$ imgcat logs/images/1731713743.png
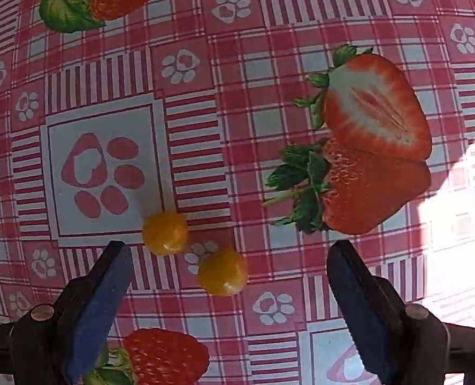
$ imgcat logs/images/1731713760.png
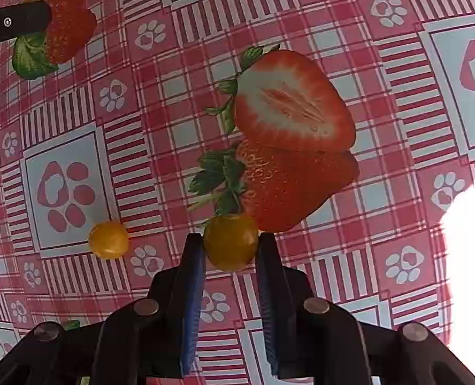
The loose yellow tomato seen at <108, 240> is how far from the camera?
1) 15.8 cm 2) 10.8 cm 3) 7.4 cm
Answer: 1)
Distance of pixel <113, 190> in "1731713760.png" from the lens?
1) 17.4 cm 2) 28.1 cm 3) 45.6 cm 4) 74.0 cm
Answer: 1)
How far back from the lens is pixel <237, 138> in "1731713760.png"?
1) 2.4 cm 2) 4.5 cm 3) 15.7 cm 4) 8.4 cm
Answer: 3)
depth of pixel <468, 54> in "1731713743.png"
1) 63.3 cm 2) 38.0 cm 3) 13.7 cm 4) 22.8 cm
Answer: 3)
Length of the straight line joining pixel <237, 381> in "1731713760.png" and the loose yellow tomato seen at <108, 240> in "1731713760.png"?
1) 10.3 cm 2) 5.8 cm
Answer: 1)
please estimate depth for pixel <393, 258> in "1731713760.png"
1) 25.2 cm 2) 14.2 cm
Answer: 2)
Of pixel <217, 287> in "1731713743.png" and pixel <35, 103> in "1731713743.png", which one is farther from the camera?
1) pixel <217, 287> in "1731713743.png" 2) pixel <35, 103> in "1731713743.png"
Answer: 2)
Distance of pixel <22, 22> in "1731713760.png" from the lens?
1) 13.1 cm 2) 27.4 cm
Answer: 1)
